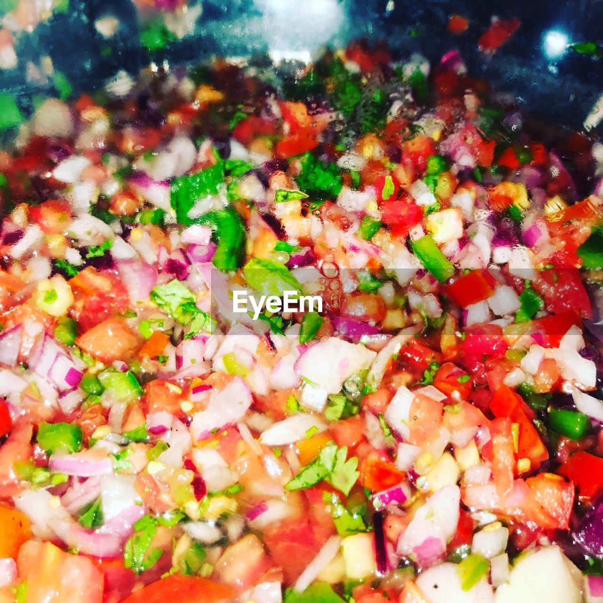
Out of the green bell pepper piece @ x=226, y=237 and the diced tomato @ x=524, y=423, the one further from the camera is the green bell pepper piece.
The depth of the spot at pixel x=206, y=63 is twenty-three centimetres.
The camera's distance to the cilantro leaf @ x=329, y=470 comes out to sixteen centimetres.
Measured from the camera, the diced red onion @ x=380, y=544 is fifteen centimetres away.
